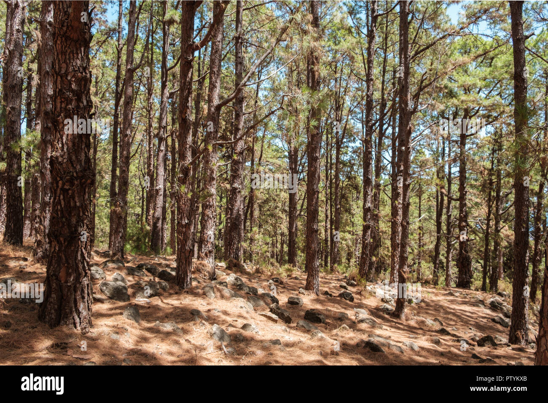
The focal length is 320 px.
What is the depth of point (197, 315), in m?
4.824
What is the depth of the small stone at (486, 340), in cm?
654.3
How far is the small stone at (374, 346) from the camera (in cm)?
510.5
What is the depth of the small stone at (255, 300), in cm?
632.8
